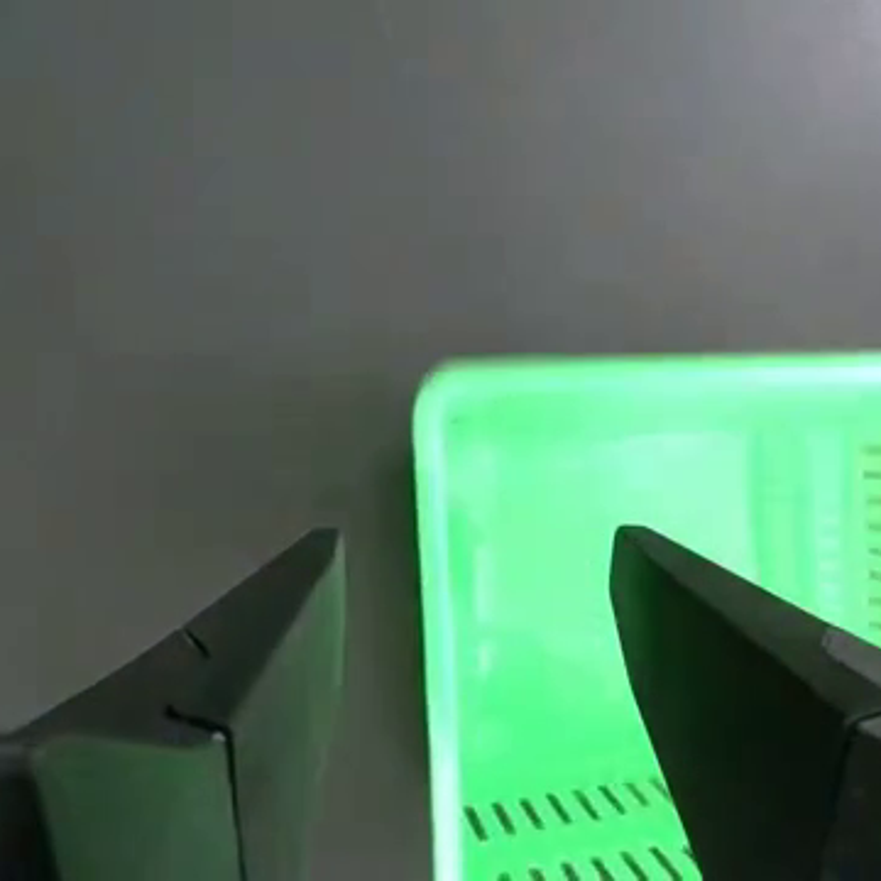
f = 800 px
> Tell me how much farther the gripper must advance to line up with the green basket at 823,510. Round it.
It's 4 inches.
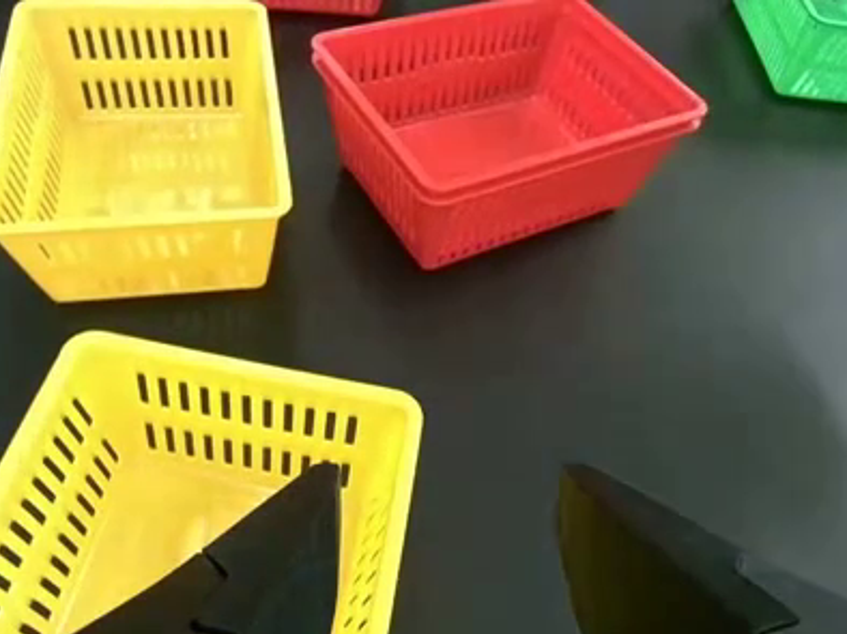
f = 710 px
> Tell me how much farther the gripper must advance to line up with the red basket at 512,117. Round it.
It's 13 inches.
